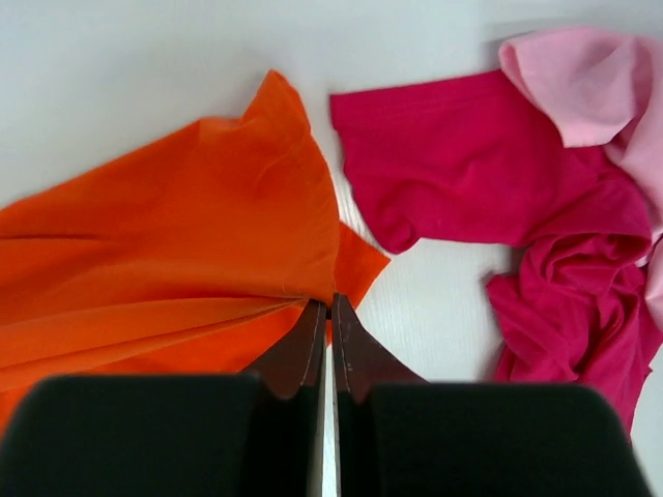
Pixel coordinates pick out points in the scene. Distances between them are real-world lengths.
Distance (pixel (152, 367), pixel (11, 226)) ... 144 millimetres.
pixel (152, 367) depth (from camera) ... 323 millimetres.
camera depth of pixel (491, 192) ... 317 millimetres.
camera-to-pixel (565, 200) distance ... 291 millimetres.
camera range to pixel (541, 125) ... 297 millimetres.
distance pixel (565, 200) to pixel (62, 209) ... 362 millimetres.
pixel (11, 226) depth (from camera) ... 286 millimetres.
